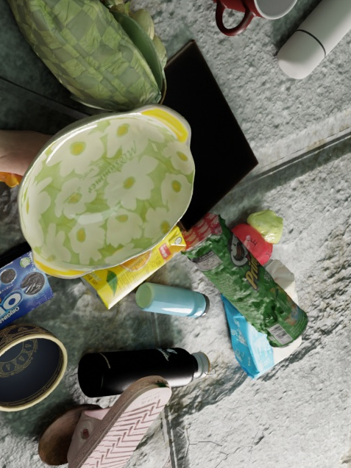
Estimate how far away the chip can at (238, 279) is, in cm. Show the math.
Edges: (193, 225), (296, 339)
Actual size parallel to the image plane ≈ 21.5 cm
Size in the image = √((296 − 193)² + (339 − 225)²) = 154 px
Focal length ≈ 680 px
Distance from the camera = focal length × actual size ÷ size in the image = 680 × 21.5 ÷ 154 = 94.9 cm
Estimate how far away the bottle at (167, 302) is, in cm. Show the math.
Edges: (135, 294), (208, 306)
Actual size parallel to the image plane ≈ 10.7 cm
Size in the image = √((208 − 135)² + (306 − 294)²) = 74 px
Distance from the camera = focal length × actual size ÷ size in the image = 680 × 10.7 ÷ 74 = 98.3 cm
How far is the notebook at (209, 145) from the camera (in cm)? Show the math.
Edges: (191, 39), (213, 207)
Actual size parallel to the image plane ≈ 21.6 cm
Size in the image = √((213 − 191)² + (207 − 39)²) = 169 px
Distance from the camera = focal length × actual size ÷ size in the image = 680 × 21.6 ÷ 169 = 86.9 cm
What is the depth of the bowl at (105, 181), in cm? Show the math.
Edges: (17, 192), (192, 192)
Actual size parallel to the image plane ≈ 18.2 cm
Size in the image = 192 − 17 = 175 px
Distance from the camera = focal length × actual size ÷ size in the image = 680 × 18.2 ÷ 175 = 70.7 cm
